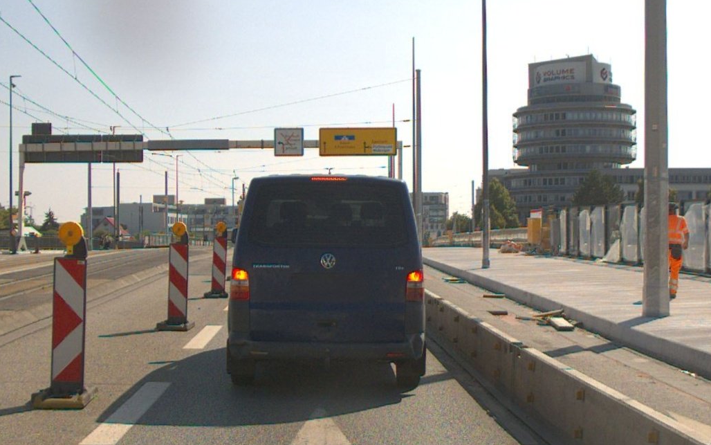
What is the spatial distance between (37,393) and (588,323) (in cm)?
1077

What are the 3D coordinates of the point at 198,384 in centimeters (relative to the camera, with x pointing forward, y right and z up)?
(1082, -152, -150)

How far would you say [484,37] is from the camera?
3544 cm

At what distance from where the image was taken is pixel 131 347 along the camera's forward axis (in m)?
13.8

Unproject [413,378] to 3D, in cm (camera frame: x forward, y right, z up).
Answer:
(1062, 55, -141)

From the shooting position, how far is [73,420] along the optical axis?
8755mm

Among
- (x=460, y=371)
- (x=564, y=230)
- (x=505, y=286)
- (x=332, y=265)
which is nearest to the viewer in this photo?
(x=332, y=265)

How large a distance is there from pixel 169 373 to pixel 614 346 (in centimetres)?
694

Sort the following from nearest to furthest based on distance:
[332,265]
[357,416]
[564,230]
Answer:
[357,416] < [332,265] < [564,230]

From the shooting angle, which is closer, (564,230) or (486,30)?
(486,30)

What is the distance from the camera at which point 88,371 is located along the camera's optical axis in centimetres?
1151

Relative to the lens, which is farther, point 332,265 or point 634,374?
point 634,374

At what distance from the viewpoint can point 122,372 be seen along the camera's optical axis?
38.0 feet

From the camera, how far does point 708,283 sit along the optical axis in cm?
2382

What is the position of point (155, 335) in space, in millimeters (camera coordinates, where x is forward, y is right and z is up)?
(15559, -2795, -1501)

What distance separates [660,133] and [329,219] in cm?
879

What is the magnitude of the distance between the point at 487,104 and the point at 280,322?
85.9 ft

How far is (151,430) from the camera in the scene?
834 cm

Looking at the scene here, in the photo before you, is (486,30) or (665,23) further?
(486,30)

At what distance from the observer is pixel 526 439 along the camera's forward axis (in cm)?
824

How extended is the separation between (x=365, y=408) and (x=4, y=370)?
13.8 ft

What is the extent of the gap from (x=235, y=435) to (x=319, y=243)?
2.22 metres

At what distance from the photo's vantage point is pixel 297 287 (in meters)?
9.93
